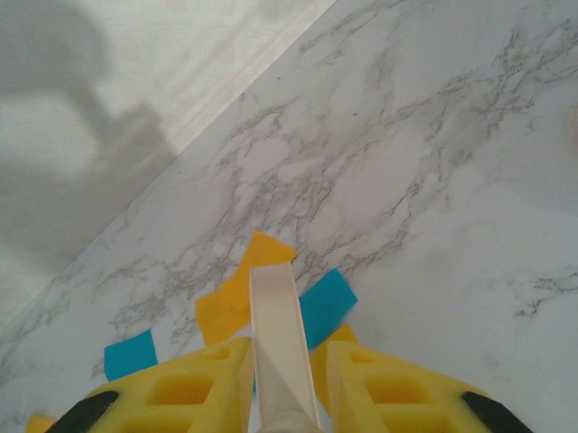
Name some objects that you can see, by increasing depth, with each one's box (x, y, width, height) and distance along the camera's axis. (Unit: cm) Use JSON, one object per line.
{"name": "blue paper piece", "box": [299, 268, 59, 82], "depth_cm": 26.4}
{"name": "orange paper piece", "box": [195, 290, 55, 55], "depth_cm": 30.9}
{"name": "orange paper piece", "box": [221, 232, 75, 79], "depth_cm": 31.3}
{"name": "blue paper piece", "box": [104, 329, 54, 53], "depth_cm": 34.3}

